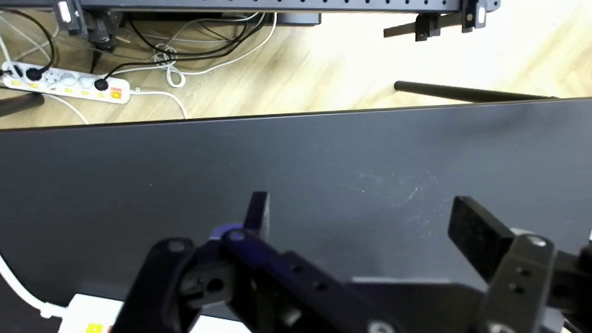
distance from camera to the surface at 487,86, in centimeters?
145.6 centimeters.
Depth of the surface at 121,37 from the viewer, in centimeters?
104.2 centimeters.
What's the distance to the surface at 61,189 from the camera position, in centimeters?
42.4 centimeters.
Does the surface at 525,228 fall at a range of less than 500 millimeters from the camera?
No.
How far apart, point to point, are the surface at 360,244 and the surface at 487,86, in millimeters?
1225 millimeters.
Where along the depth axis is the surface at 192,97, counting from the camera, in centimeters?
116.1 centimeters.
